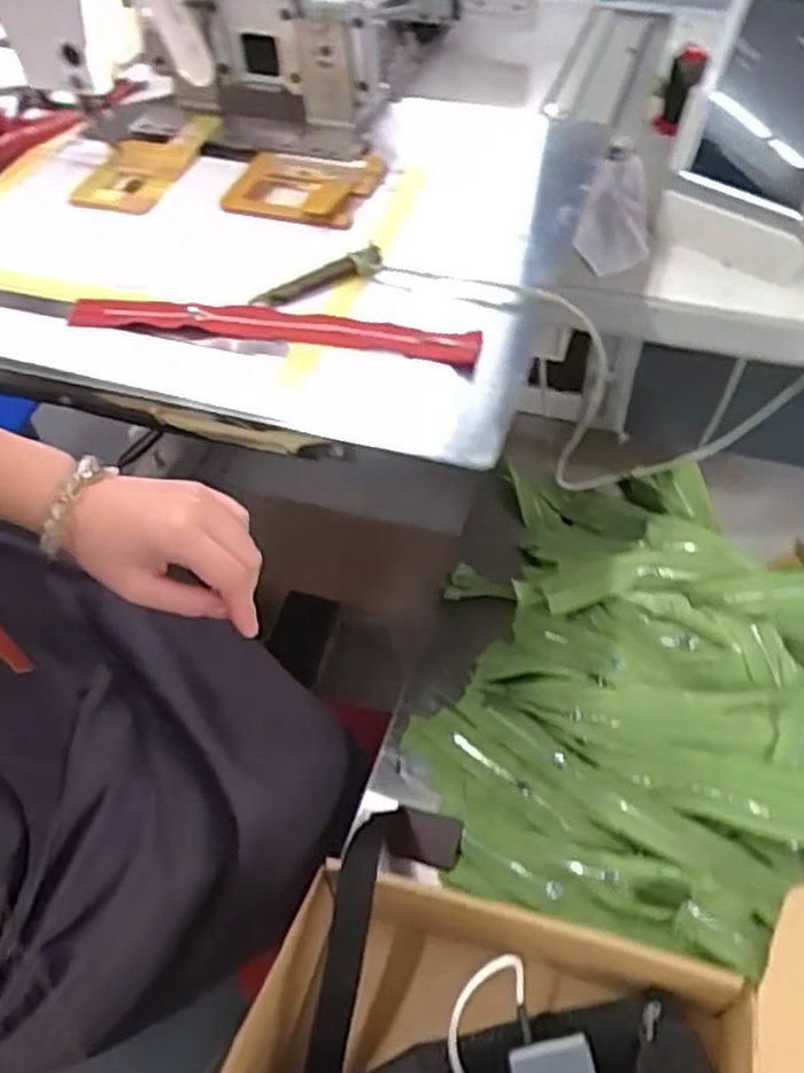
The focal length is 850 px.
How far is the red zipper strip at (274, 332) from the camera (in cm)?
60.8
